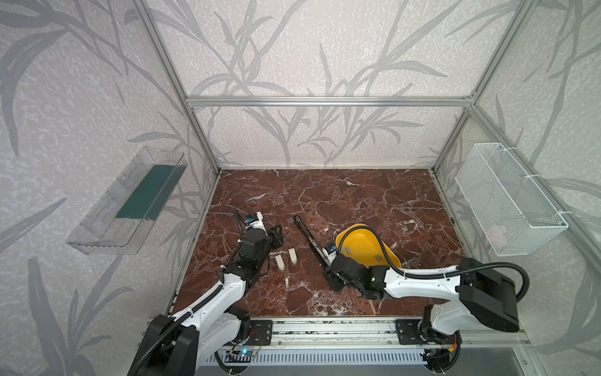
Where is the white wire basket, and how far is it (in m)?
(510, 222), 0.782 m
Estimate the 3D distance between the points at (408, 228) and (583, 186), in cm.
53.6
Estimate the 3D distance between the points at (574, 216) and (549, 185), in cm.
10.7
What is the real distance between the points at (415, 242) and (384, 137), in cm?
51.8
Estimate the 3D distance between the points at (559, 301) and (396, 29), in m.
0.967
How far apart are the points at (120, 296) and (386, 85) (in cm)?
116.2
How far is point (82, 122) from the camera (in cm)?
55.8
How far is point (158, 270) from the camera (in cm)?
83.1
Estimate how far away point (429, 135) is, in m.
1.129
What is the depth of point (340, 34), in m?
0.799
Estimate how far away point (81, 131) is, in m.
0.558
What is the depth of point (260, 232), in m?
0.676
